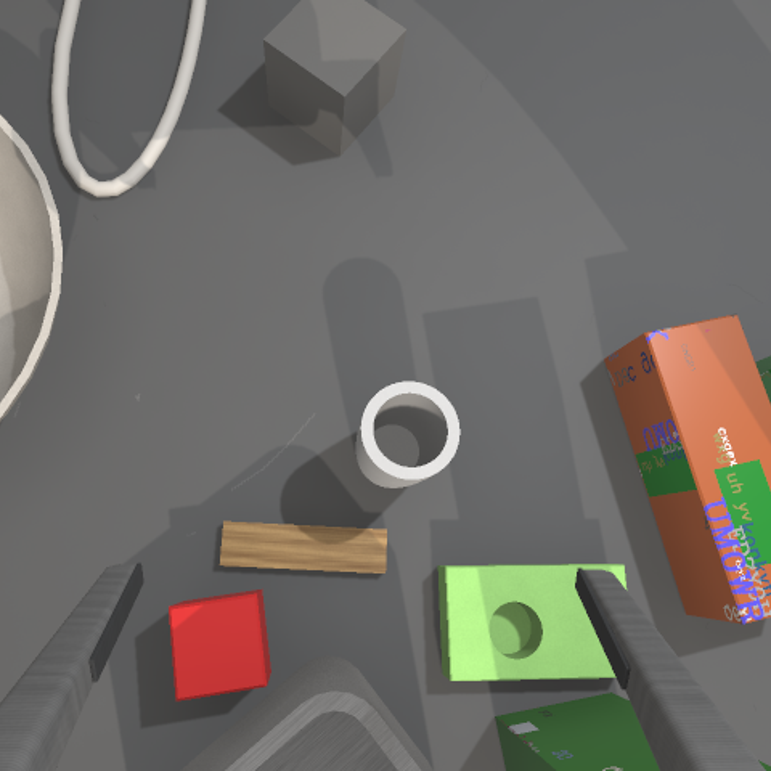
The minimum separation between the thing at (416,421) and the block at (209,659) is 5.7 centimetres.
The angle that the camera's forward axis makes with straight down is 15°.
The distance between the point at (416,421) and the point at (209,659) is 11.1 centimetres.
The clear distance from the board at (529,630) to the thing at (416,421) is 3.3 centimetres.
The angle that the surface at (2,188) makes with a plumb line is 37°.
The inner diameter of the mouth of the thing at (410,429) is 2.5 centimetres.
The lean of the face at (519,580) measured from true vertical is 90°.
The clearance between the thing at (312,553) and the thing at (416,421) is 1.6 centimetres.
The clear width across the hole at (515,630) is 2.0 centimetres.
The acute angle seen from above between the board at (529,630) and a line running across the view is 1°.
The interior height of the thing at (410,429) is 4.8 centimetres.
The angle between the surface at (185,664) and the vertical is 90°.
